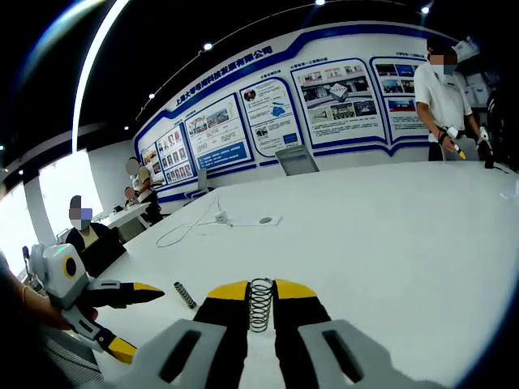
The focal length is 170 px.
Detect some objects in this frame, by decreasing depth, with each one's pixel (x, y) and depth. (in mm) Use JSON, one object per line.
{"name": "blue and white poster", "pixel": [150, 159], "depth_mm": 3525}
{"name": "blue and white poster", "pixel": [173, 156], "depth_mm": 3104}
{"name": "office chair", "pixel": [203, 189], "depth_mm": 2766}
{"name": "blue and white poster", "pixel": [216, 135], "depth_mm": 2502}
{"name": "blue and white poster", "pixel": [269, 109], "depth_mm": 2015}
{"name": "blue and white poster", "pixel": [339, 101], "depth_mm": 1622}
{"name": "office chair", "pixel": [294, 160], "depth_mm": 1526}

